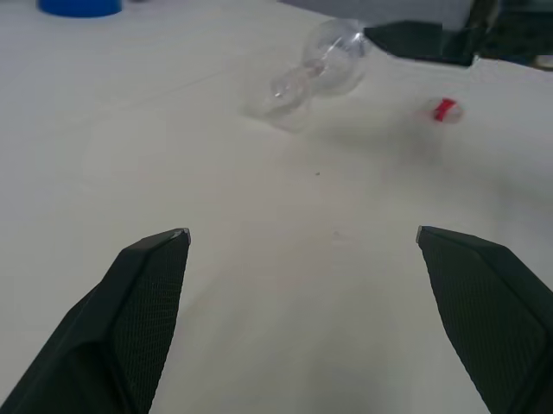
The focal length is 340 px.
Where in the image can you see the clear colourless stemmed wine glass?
[322,67]

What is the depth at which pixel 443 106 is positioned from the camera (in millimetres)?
357

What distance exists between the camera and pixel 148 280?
7.2 centimetres

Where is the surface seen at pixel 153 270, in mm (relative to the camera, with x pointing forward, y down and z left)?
(75, 13, 27)

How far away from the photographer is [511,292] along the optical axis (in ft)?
0.21

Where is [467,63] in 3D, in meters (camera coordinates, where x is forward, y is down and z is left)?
(0.232, -0.101, -0.131)

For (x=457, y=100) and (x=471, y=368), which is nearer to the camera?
(x=471, y=368)

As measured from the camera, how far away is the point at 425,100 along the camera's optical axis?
1.249 feet

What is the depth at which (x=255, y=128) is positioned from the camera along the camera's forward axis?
1.008 feet

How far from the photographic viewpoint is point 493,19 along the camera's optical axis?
0.21m

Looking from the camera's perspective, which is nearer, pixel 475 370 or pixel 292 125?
pixel 475 370

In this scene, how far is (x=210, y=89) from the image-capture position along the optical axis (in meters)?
0.35

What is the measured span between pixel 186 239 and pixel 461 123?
346mm

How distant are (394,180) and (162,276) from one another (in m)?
0.23

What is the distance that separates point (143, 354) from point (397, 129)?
31.6 cm

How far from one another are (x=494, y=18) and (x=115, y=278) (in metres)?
0.26

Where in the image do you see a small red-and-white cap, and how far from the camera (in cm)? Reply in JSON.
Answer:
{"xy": [444, 109], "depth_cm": 35.7}

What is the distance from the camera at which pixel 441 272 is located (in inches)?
3.54

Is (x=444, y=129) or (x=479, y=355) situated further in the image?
(x=444, y=129)
